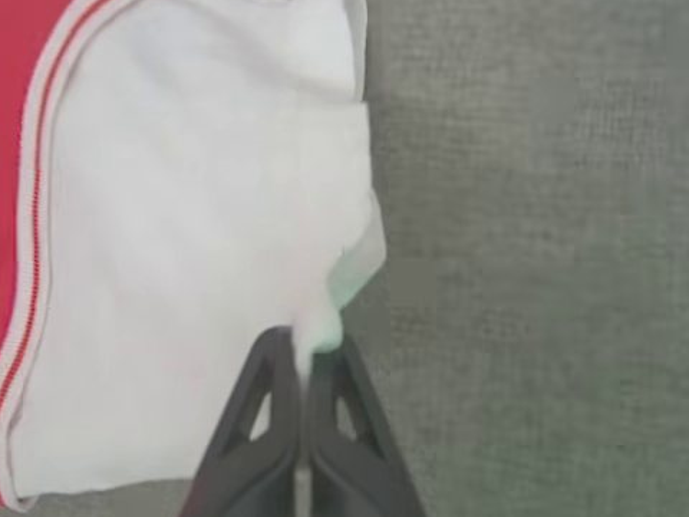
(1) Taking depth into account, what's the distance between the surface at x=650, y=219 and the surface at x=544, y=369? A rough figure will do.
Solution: 4cm
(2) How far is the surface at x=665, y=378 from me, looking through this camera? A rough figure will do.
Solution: 16cm
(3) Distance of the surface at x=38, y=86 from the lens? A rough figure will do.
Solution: 19cm
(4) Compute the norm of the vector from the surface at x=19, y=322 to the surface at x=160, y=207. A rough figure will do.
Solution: 5cm
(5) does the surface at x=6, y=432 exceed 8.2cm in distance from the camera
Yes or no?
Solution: Yes
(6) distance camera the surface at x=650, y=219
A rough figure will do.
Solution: 16cm
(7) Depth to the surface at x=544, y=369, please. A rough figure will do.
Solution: 16cm
